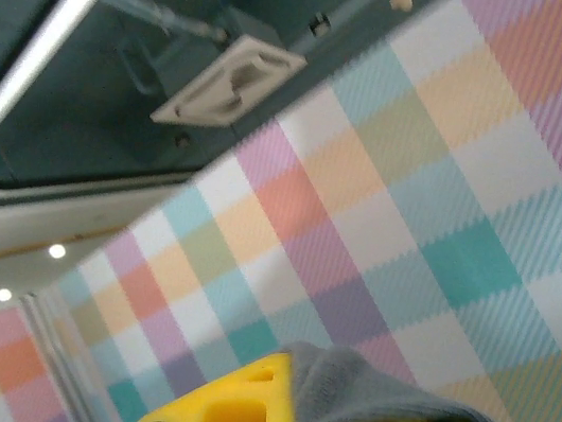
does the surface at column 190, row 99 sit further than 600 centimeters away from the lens no
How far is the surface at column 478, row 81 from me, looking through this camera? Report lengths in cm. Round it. 46
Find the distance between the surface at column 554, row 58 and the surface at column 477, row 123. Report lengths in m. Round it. 0.09
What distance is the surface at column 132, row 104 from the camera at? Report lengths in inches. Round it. 135
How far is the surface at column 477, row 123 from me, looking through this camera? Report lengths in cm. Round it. 47
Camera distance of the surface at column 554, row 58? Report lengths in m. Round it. 0.43
